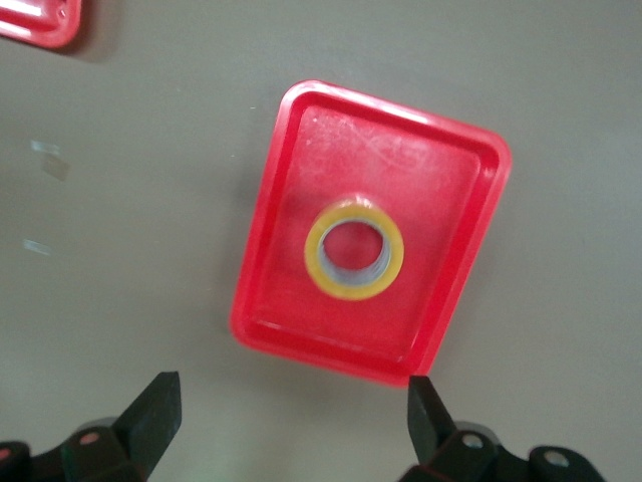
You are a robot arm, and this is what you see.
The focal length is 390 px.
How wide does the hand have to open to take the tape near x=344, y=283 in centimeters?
11.4 centimetres
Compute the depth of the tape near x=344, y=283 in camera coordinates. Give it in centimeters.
46.2 centimetres
